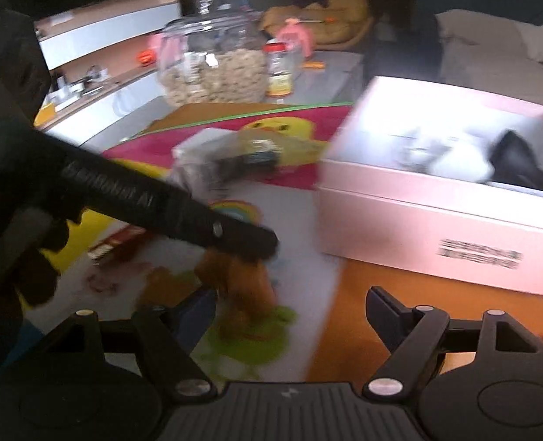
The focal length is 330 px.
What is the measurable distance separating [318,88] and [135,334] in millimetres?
931

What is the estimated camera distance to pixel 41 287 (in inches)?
5.43

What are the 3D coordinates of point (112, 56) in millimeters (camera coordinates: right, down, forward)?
(-1276, -1279, 2122)

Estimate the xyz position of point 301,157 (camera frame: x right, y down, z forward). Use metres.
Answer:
(0.028, -0.059, 0.303)

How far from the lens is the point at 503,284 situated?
0.16 meters

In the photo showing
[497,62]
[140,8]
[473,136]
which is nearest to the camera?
[473,136]

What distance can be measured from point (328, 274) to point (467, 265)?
0.09 m

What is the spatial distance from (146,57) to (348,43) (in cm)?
167.1

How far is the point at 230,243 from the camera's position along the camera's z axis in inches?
5.78

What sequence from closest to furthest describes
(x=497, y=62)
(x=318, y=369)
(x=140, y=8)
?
(x=318, y=369)
(x=497, y=62)
(x=140, y=8)

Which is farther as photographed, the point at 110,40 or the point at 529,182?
the point at 110,40

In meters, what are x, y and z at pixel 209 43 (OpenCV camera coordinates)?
(-0.144, -0.399, 0.653)

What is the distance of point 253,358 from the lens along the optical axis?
16.0 centimetres

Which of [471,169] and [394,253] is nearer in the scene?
[394,253]

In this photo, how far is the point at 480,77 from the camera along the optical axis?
889mm

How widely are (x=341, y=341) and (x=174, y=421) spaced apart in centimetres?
13.1

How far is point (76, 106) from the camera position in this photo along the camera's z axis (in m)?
1.81

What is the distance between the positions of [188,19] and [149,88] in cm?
181.5

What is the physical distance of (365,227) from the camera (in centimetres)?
18.4

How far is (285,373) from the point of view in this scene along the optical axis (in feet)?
0.49

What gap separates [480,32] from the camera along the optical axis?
53.70 inches

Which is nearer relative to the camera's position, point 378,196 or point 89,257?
point 378,196

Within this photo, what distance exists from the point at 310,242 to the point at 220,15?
0.65 meters
